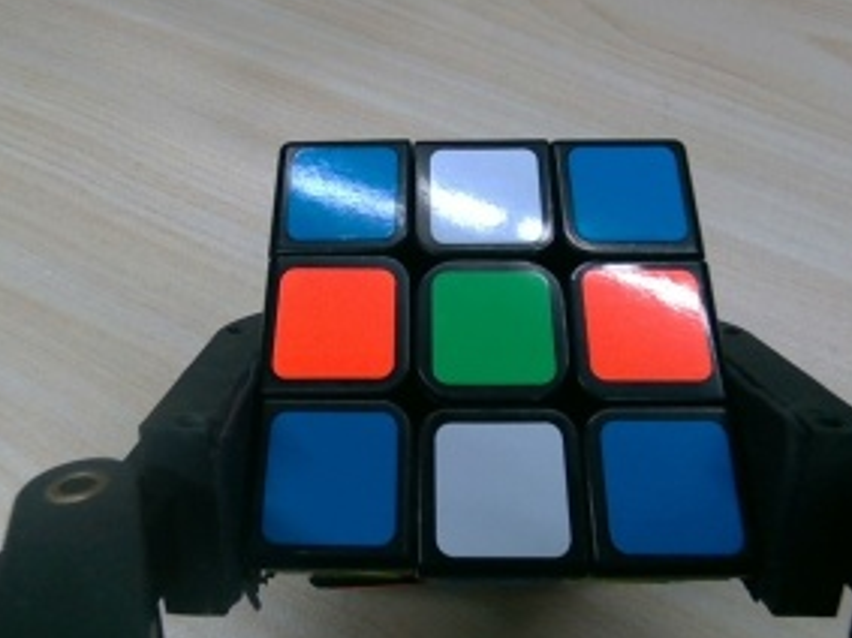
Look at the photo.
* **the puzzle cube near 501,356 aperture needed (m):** 0.058
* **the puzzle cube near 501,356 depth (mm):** 84
